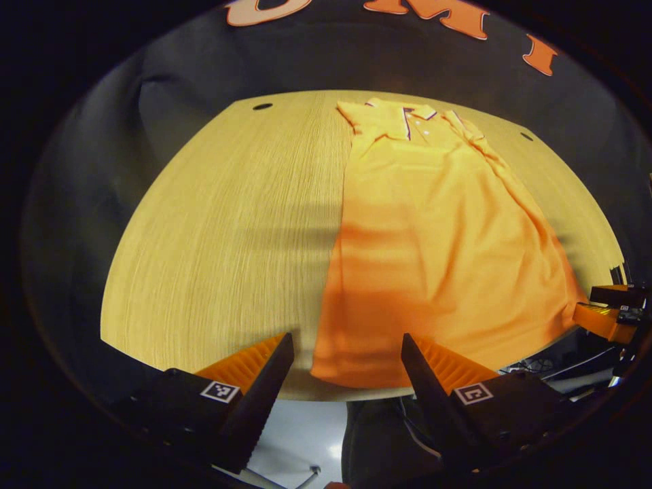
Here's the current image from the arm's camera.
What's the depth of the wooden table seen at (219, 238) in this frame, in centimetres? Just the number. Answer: 24.2
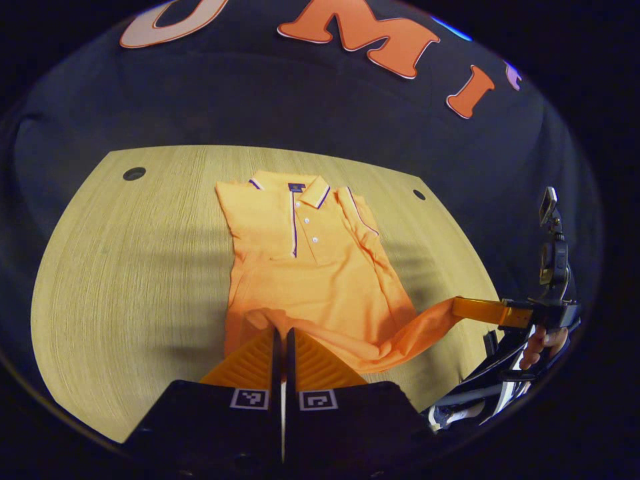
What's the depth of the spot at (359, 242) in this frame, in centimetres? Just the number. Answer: 41.2
